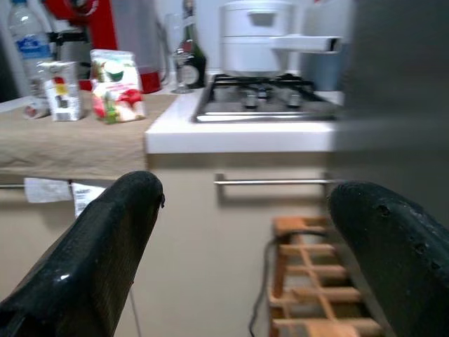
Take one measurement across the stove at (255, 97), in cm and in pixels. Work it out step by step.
Real size ≈ 24.7 cm
Edge pixels: (201, 98), (321, 97)
Size in pixels = √((321 − 201)² + (98 − 97)²) = 120 px
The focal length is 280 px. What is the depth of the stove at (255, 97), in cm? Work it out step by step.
Depth = focal length × real size ÷ size in pixels = 280 × 24.7 ÷ 120 = 57.6 cm
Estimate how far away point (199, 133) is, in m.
0.439
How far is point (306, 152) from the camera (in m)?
0.453
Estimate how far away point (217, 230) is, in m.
0.515
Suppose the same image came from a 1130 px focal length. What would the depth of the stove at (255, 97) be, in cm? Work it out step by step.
Depth = focal length × real size ÷ size in pixels = 1130 × 24.7 ÷ 120 = 232.6 cm
